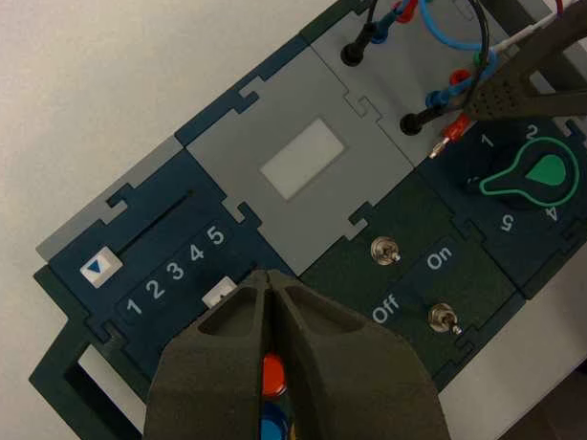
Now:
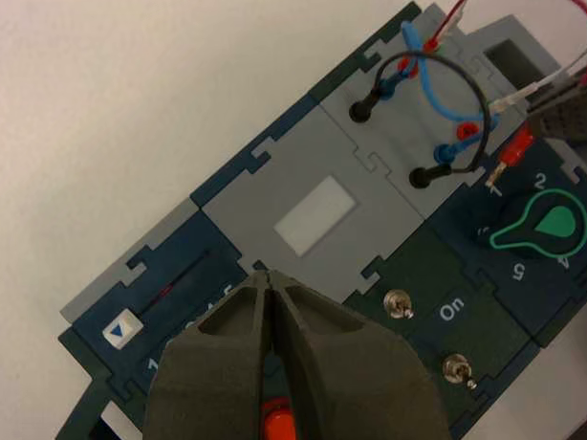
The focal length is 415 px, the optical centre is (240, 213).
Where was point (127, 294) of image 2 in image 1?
[107, 232]
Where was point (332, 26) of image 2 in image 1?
out of view
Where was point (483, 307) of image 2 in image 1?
[470, 257]
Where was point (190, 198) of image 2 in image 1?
[174, 136]
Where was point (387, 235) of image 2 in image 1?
[376, 182]
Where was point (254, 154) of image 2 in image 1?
[242, 93]
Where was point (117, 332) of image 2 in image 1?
[94, 267]
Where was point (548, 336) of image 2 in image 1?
[534, 288]
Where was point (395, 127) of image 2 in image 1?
[387, 72]
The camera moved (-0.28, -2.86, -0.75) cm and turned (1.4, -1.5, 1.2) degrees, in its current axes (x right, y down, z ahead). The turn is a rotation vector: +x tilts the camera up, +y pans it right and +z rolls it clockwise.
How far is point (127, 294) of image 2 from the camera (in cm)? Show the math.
Same point in image 1: (107, 232)
Lens distortion: small
Without the rotation = (107, 232) rotated by (-1.4, 1.5, -1.2) degrees = (119, 245)
Parallax in y = 245 - 294 = -49 px
Pixels from centre = 245 - 213 = 32 px
Depth = (focal length * move down - pixels from centre * move ahead) / parallax = (415 * (-2.86) - 32 * (-0.75)) / (-49) = (-1186.9 - (-24)) / (-49) = -1162.9 / (-49) = 23.7 cm
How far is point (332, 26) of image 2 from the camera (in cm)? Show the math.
Same point in image 1: out of view, so can't triangulate
Depth by eye ≈ 35.8 cm
